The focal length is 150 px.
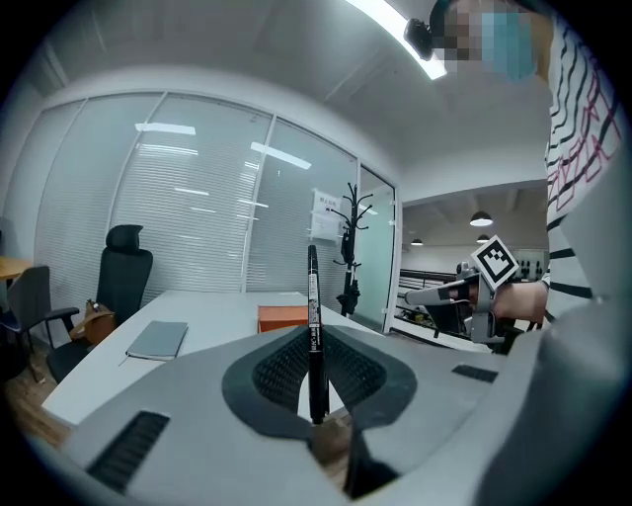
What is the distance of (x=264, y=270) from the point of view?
1148mm

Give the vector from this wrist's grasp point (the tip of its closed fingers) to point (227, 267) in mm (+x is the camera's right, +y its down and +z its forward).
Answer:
(-641, 51, 885)

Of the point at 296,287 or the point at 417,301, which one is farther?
the point at 296,287

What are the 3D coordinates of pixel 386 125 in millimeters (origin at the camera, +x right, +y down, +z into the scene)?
(1337, -2389, 2115)

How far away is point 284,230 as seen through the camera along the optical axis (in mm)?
1234

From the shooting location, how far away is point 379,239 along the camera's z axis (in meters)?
2.156

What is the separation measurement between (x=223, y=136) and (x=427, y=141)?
10.193ft

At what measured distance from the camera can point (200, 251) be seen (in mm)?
893

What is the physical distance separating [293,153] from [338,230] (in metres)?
0.876

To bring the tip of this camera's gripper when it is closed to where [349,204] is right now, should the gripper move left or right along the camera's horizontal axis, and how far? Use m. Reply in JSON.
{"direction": "right", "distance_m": 0.376}

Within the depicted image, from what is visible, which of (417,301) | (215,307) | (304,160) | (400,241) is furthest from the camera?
(400,241)

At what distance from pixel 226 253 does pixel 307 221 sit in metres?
0.731

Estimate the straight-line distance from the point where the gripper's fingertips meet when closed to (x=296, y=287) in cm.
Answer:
122.9

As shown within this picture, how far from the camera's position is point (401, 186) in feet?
7.541

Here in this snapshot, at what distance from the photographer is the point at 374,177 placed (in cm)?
205.5

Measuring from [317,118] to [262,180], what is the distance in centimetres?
112.7

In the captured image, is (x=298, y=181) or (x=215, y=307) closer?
(x=215, y=307)

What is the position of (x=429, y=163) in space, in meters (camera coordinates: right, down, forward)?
(1.895, -1.487, 1.899)

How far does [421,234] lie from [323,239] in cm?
370.4

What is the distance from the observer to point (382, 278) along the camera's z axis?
87.06 inches

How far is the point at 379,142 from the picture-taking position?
6.550ft

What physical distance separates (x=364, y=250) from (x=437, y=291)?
190.8cm

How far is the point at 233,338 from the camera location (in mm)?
454

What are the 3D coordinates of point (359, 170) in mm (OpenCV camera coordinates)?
(574, -1051, 1715)

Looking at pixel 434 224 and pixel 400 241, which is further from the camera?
pixel 434 224

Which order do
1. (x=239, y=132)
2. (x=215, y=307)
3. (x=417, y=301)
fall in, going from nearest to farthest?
1. (x=417, y=301)
2. (x=215, y=307)
3. (x=239, y=132)

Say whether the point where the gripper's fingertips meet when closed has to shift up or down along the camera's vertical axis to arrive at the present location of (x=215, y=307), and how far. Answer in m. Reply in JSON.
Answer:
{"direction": "down", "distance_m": 0.239}
